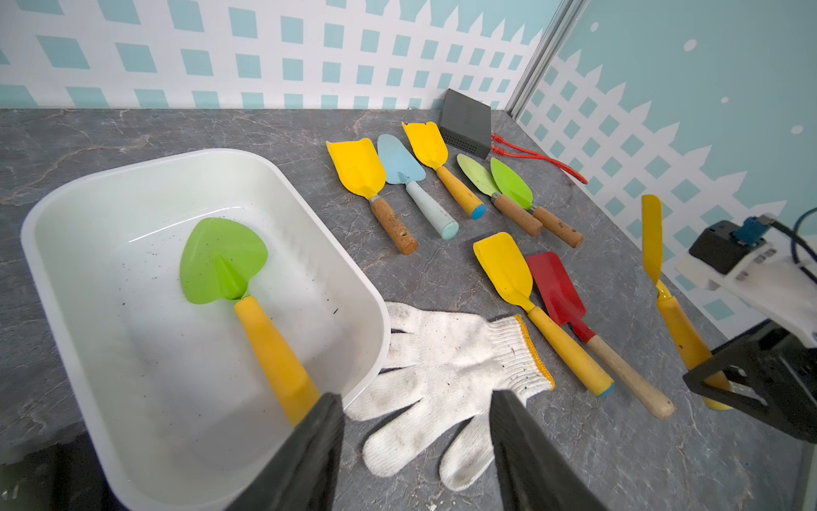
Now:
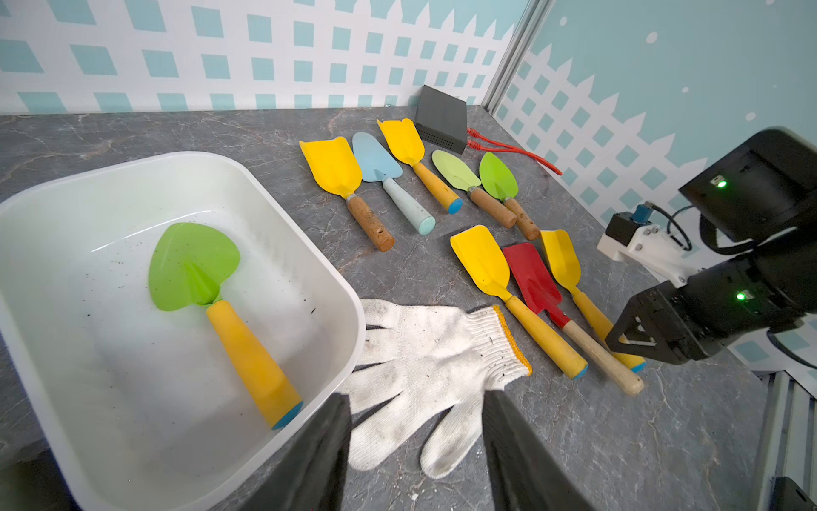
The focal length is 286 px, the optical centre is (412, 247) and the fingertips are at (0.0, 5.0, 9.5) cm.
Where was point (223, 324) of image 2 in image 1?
[250, 320]
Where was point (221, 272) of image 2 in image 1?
[249, 268]
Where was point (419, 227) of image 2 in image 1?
[442, 232]
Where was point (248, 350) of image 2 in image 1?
[273, 347]
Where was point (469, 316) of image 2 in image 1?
[490, 325]
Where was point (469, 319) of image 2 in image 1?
[491, 328]
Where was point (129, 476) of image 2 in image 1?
[158, 465]
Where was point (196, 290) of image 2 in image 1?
[225, 285]
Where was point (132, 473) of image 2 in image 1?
[162, 464]
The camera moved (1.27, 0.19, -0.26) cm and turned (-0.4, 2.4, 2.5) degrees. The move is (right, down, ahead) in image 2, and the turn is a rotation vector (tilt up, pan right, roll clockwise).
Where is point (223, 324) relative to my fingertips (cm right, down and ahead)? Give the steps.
Match in image 1: (250, 320)
Lens distortion: small
With the camera's turn undone = (250, 320) rotated by (0.4, -2.4, -2.5) degrees = (238, 327)
Shift in x = 238 − 223 = 15 px
Pixels from centre = 238 − 412 = -174 px
Depth = (focal length × move right − pixels from centre × move ahead) / shift = (286 × 1.27 − (-174) × (-0.26)) / 15 = (363.22 − 45.24) / 15 = 317.98 / 15 = 21.2 cm
Right of the camera ≈ -14.0 cm
Down from the camera ≈ 5.4 cm
Offset = (right, down, depth) − fingertips = (-14.0, 5.4, 21.2) − (0.0, 5.0, 9.5) = (-14.0, 0.4, 11.7) cm
Between the fingers? no
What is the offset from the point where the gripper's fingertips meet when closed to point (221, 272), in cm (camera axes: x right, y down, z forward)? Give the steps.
Match in image 1: (249, 268)
Lens distortion: small
With the camera's turn undone = (249, 268) rotated by (0.4, -2.4, -2.5) degrees = (234, 274)
Shift in x = 234 − 221 = 13 px
Pixels from centre = 234 − 412 = -178 px
Depth = (focal length × move right − pixels from centre × move ahead) / shift = (286 × 1.27 − (-178) × (-0.26)) / 13 = (363.22 − 46.28) / 13 = 316.94 / 13 = 24.4 cm
Right of the camera ≈ -16.4 cm
Down from the camera ≈ 2.0 cm
Offset = (right, down, depth) − fingertips = (-16.4, 2.0, 24.4) − (0.0, 5.0, 9.5) = (-16.4, -3.0, 14.9) cm
Between the fingers? no
